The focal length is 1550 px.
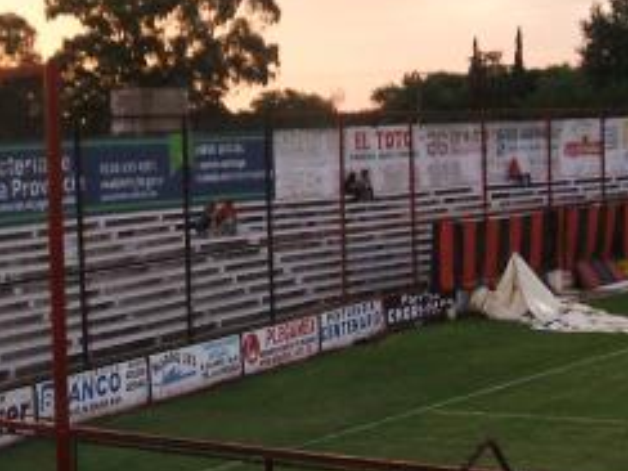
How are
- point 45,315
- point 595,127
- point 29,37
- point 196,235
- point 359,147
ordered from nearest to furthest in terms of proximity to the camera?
point 45,315 → point 196,235 → point 359,147 → point 595,127 → point 29,37

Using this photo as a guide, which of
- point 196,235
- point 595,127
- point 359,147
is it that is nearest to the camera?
point 196,235

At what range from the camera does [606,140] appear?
48882 millimetres

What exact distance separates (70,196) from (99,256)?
2024mm

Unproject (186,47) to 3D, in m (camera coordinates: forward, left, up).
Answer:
(76.04, 6.26, 9.22)

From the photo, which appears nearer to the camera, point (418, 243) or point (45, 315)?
point (45, 315)

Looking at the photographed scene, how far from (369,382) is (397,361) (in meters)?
2.17

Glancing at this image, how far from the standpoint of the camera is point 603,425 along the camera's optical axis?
74.7 ft

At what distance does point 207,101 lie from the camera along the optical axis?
76531mm

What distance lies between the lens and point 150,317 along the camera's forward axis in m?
30.0

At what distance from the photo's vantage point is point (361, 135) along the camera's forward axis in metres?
40.0

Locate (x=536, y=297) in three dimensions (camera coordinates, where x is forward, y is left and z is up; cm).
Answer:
(3477, -489, -138)

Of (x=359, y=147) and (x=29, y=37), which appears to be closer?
(x=359, y=147)

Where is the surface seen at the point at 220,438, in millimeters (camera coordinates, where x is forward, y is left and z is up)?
(23242, 1414, -3070)

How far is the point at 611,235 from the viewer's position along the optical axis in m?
41.7

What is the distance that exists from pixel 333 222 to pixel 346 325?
7506 mm

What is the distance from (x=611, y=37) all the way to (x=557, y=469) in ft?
208

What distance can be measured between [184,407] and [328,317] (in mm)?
6155

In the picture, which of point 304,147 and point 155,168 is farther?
point 304,147

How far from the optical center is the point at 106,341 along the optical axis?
29.0 metres

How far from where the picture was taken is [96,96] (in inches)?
2851

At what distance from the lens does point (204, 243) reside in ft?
108

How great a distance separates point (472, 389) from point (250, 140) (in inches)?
383
